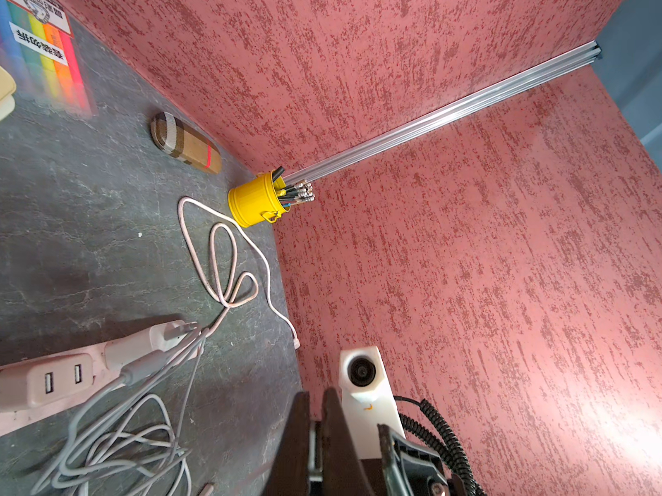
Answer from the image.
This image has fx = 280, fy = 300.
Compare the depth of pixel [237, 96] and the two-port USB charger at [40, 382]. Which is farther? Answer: pixel [237, 96]
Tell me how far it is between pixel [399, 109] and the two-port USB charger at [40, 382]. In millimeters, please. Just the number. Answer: 836
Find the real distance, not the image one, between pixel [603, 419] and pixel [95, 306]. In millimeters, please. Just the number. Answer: 937
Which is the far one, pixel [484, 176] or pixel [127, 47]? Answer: pixel [484, 176]
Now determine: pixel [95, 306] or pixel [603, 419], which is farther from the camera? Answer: pixel [603, 419]
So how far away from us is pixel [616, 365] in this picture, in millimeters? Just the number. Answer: 637
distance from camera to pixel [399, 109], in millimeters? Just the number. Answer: 775
